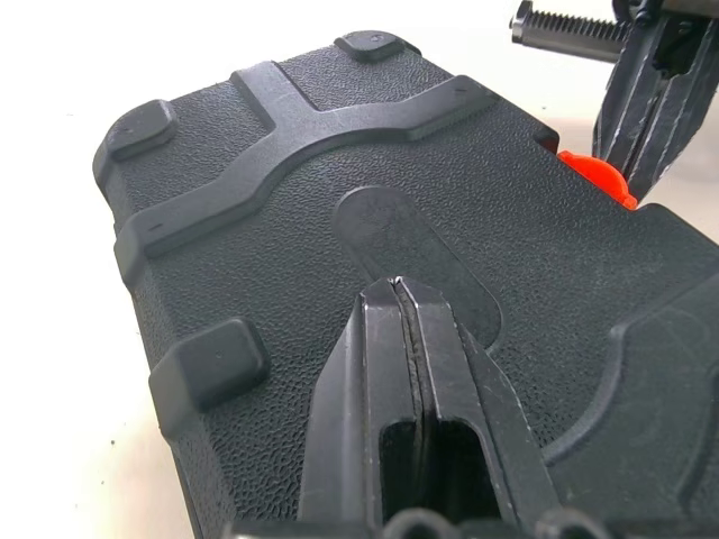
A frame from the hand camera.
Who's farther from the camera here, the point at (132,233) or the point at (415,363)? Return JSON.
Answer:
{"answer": "point at (132,233)"}
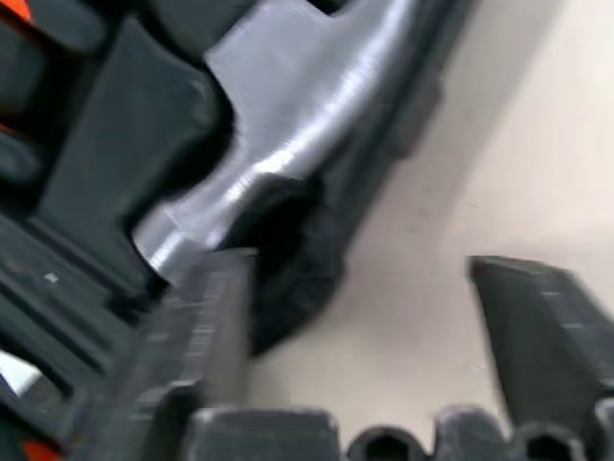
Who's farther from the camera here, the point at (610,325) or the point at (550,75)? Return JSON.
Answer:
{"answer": "point at (550,75)"}
